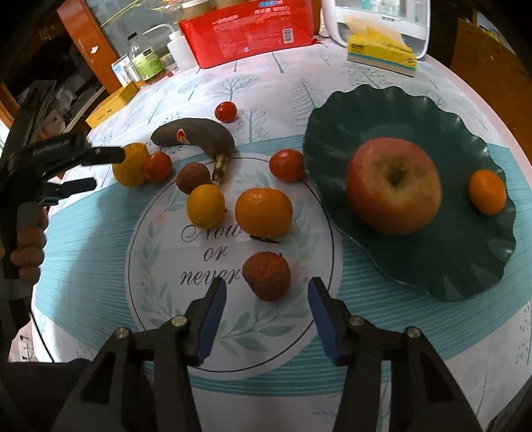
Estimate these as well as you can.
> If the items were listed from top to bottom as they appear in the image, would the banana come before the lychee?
yes
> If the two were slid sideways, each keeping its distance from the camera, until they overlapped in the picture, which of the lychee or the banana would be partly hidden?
the banana
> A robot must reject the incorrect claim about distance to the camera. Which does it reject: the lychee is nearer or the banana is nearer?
the banana is nearer
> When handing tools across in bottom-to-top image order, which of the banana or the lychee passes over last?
the banana
